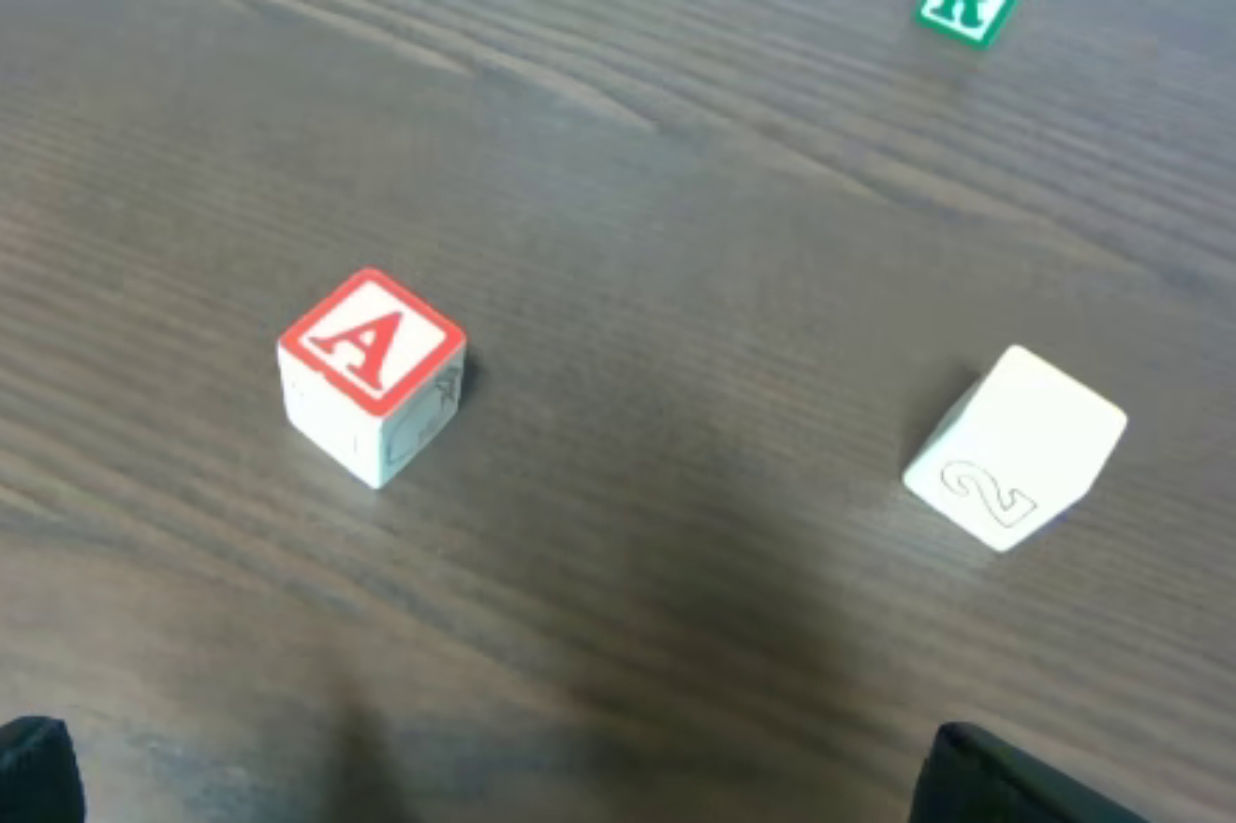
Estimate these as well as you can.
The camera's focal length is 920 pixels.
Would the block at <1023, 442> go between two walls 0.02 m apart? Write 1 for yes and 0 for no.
0
